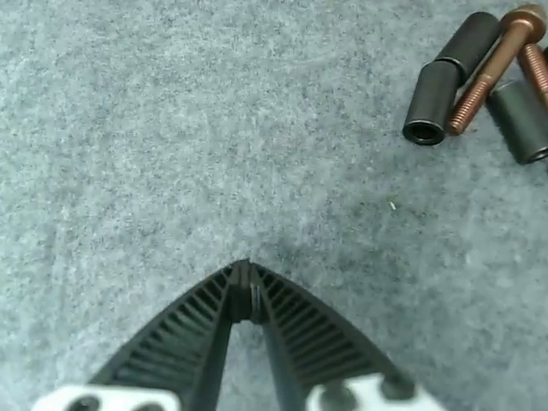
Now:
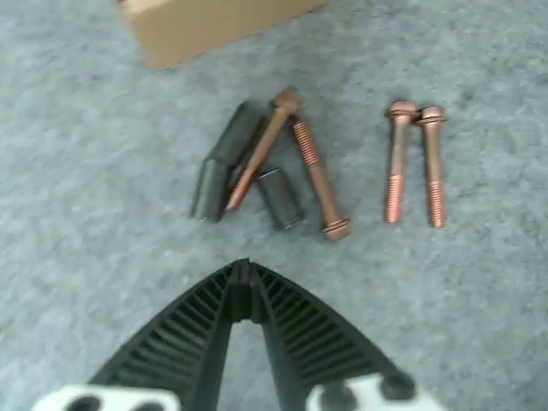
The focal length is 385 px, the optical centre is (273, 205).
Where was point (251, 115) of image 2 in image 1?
[490, 18]
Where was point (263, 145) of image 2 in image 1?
[502, 57]
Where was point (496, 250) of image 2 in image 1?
out of view
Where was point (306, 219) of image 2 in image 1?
out of view
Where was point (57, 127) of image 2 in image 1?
[256, 31]
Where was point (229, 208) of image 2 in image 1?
[454, 126]
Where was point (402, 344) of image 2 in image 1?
out of view
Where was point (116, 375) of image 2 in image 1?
on the gripper
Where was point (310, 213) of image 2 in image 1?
out of view
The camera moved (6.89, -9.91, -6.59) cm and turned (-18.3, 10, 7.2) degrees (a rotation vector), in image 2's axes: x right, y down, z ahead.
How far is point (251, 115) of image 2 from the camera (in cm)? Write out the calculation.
Same point in image 1: (490, 18)
Lens distortion: small
Without the rotation = (490, 18) rotated by (18.3, -10, -7.2) degrees = (413, -171)
Disparity in y = -171 - 115 = -286 px
Pixels from centre = -171 - 205 = -376 px
Depth = (focal length * move down - pixels from centre * move ahead) / disparity = (385 * (-9.91) - (-376) * (-6.59)) / (-286) = (-3815.35 - 2477.84) / (-286) = -6293.19 / (-286) = 22.0 cm
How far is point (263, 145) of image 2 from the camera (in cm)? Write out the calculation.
Same point in image 1: (502, 57)
Lens distortion: small
Without the rotation = (502, 57) rotated by (18.3, -10, -7.2) degrees = (425, -117)
Disparity in y = -117 - 145 = -262 px
Pixels from centre = -117 - 205 = -322 px
Depth = (focal length * move down - pixels from centre * move ahead) / disparity = (385 * (-9.91) - (-322) * (-6.59)) / (-262) = (-3815.35 - 2121.98) / (-262) = -5937.33 / (-262) = 22.7 cm
